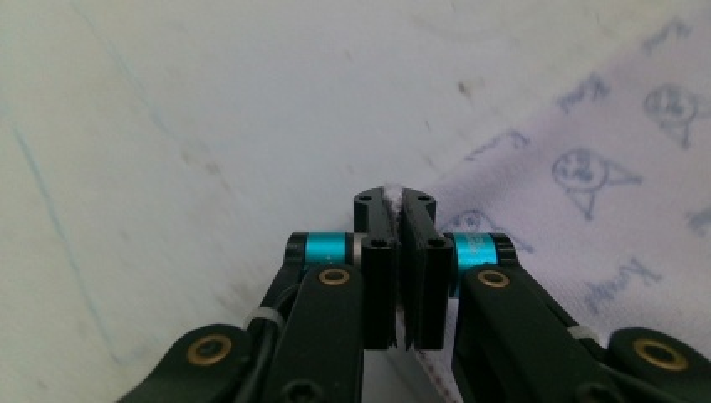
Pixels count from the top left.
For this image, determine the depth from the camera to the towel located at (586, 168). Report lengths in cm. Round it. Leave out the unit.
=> 14
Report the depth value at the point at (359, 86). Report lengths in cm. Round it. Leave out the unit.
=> 17
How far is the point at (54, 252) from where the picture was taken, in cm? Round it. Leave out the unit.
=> 14
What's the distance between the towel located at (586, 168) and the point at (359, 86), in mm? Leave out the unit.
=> 100
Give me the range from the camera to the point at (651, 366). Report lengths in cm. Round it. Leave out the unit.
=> 5
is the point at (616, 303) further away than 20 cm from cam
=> No.
